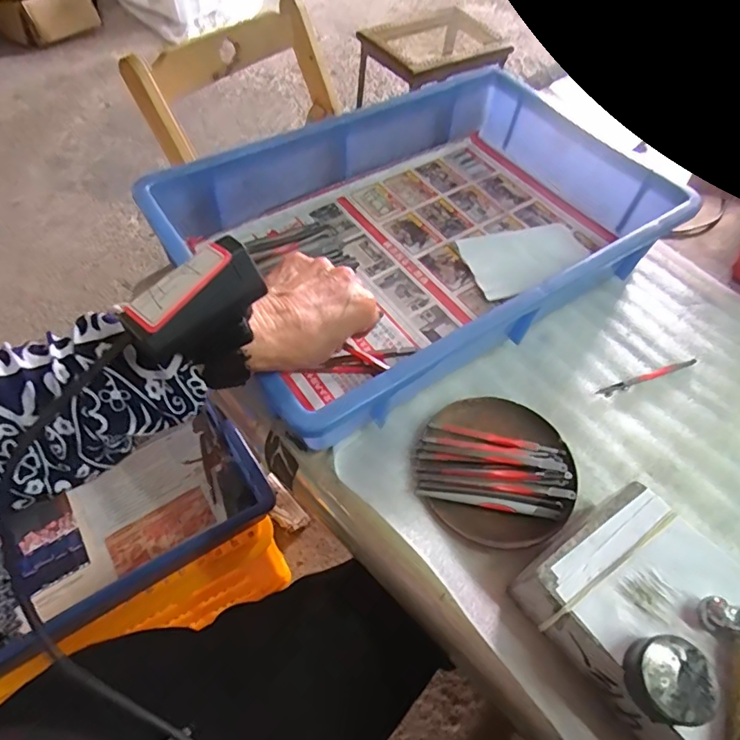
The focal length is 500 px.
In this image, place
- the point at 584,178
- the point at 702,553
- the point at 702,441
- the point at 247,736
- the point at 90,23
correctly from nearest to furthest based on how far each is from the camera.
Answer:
the point at 702,553
the point at 247,736
the point at 702,441
the point at 584,178
the point at 90,23

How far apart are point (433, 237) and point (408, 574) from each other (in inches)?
12.92

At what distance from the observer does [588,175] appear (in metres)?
0.536

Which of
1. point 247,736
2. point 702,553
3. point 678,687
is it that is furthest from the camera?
point 247,736

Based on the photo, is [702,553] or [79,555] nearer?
[702,553]

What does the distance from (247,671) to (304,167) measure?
458 millimetres

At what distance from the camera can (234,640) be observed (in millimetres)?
399

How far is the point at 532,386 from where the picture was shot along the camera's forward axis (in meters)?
0.422

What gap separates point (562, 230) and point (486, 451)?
0.289m

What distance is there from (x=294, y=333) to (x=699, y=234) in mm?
502

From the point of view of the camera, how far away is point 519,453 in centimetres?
37.1

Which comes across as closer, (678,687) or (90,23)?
(678,687)

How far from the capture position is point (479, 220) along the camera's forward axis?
53.9cm

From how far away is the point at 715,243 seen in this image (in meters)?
0.552

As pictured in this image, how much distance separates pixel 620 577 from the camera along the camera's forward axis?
290mm

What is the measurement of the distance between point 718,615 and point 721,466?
0.164 m

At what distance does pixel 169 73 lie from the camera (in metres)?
0.716

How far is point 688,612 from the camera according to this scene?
280 millimetres

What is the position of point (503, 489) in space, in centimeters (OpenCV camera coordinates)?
(9.3, 8.4, 35.3)

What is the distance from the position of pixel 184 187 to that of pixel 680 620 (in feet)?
1.566

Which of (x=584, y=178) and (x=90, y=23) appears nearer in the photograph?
(x=584, y=178)

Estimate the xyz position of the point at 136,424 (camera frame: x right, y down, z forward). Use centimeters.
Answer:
(-13.1, 3.1, 28.3)

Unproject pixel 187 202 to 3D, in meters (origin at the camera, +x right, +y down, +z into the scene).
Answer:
(-0.166, -0.151, 0.456)
